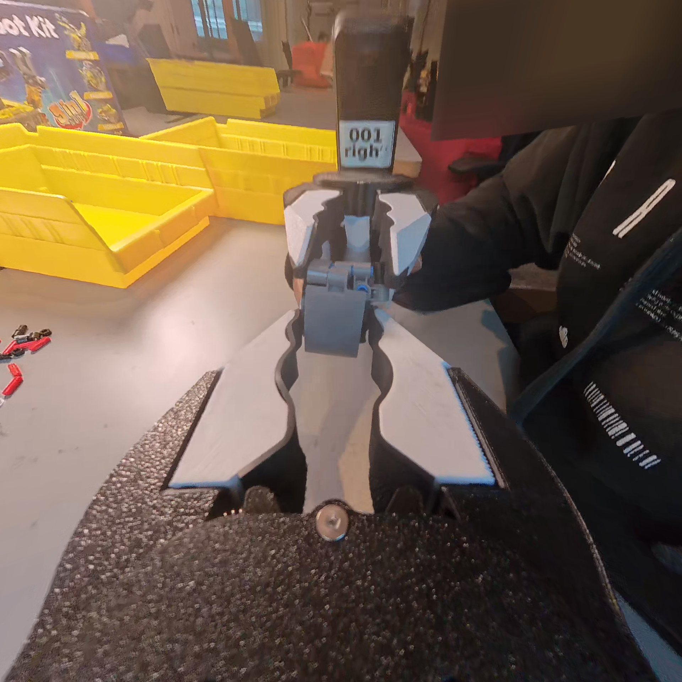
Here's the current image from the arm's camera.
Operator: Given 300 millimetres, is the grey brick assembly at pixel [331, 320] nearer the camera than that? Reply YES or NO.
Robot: YES
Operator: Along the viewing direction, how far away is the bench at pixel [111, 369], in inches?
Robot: Around 9.7 inches.
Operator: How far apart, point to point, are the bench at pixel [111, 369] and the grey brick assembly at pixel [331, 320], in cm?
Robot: Around 23.2 centimetres, point to point.
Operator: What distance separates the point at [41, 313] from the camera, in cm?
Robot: The camera is 28.7 centimetres from the point at [41, 313].
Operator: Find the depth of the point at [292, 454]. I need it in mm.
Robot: Roughly 71 millimetres from the viewpoint.
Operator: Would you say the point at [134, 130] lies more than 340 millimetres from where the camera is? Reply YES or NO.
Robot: YES
